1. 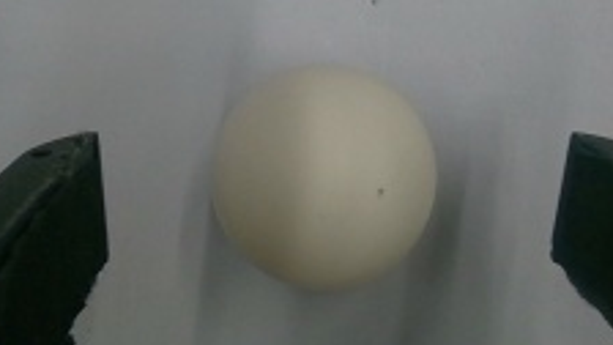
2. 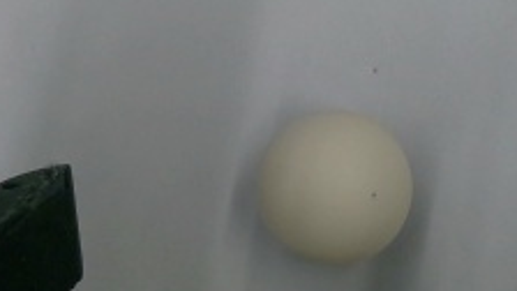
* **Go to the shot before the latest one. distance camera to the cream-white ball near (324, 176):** 0.093 meters
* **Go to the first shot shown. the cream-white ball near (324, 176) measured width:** 0.038 meters
